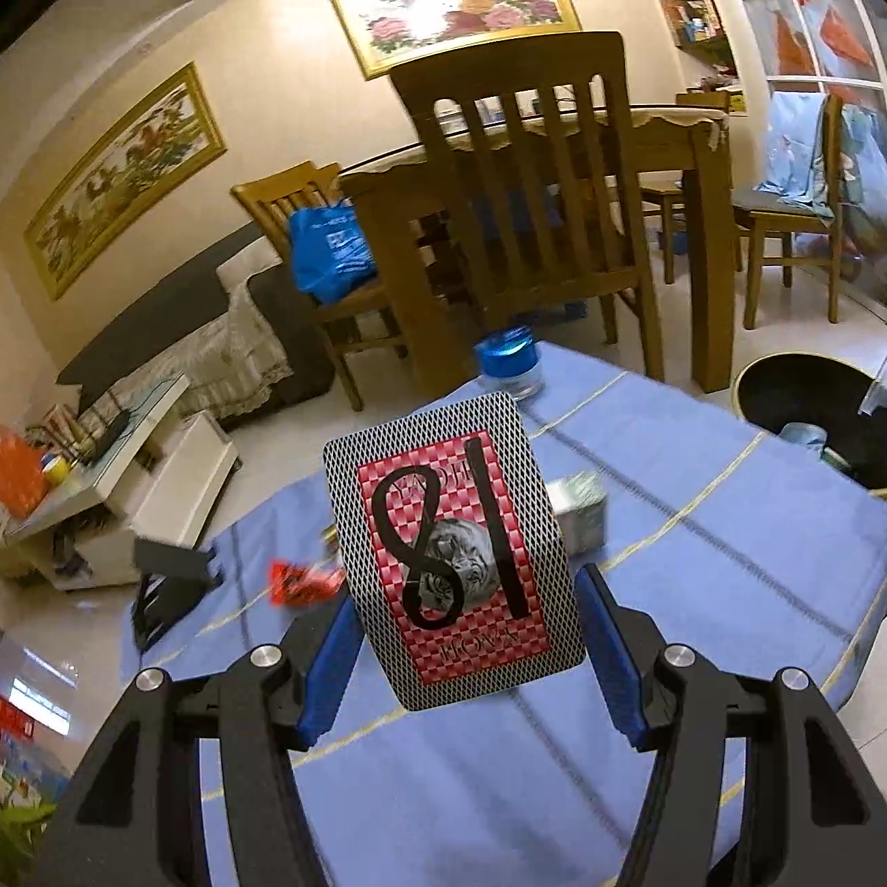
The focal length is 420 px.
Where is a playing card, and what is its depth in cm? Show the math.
Position in the image: (450, 537)
Endpoints: (349, 585), (556, 521)
Span in pixels = √((556 - 349)² + (585 - 521)²) = 217 px
Physical span ≈ 5.5 cm
Distance from the camera = focal length · physical span / span in pixels = 420 · 5.5 / 217 = 10.6 cm
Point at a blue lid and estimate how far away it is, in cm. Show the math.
Position in the image: (507, 352)
Endpoints: (479, 362), (535, 346)
Span in pixels = √((535 - 479)² + (362 - 346)²) = 58 px
Physical span ≈ 5.9 cm
Distance from the camera = focal length · physical span / span in pixels = 420 · 5.9 / 58 = 42.7 cm
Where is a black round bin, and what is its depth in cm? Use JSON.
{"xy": [791, 386], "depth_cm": 41.7}
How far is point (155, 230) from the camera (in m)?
1.67
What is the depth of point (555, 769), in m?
0.18
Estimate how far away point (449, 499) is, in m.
0.10
